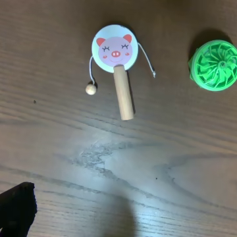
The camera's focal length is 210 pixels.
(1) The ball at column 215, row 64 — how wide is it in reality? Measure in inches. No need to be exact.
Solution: approximately 2 inches
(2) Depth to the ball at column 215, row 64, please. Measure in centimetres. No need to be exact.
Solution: approximately 22 centimetres
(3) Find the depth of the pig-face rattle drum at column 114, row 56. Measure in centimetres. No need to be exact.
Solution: approximately 23 centimetres
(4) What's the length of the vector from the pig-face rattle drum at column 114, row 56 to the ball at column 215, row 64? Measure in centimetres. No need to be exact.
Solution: approximately 11 centimetres
